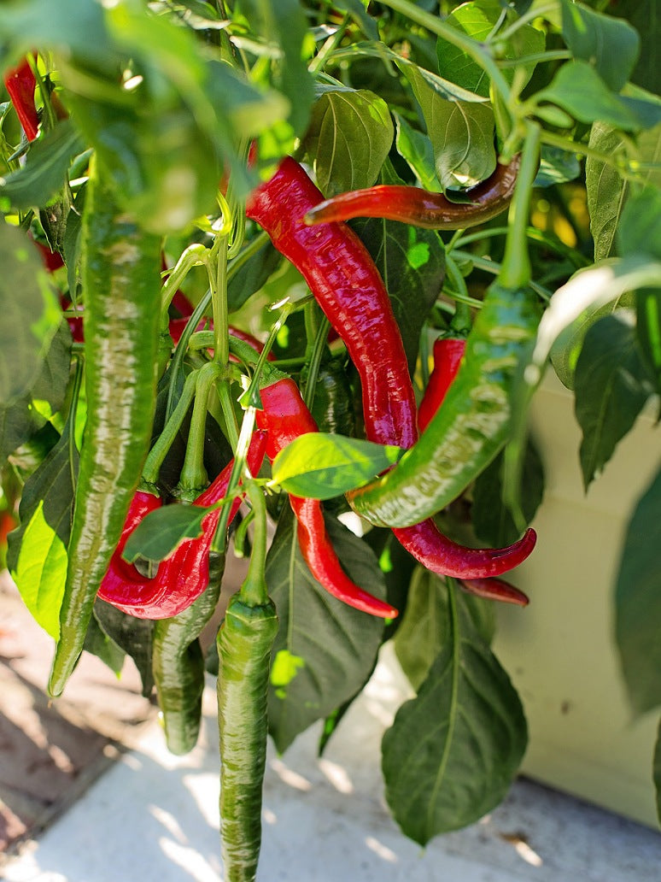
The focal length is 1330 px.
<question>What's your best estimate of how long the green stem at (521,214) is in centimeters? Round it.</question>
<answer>Looks like 4 cm.</answer>
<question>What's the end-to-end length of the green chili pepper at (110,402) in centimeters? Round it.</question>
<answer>around 15 cm</answer>
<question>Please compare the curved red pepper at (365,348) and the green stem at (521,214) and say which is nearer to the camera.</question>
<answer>the green stem</answer>
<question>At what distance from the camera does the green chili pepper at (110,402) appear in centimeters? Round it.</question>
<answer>It's about 37 cm away.</answer>
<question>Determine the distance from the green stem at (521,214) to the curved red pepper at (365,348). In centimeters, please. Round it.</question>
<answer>Around 10 cm.</answer>
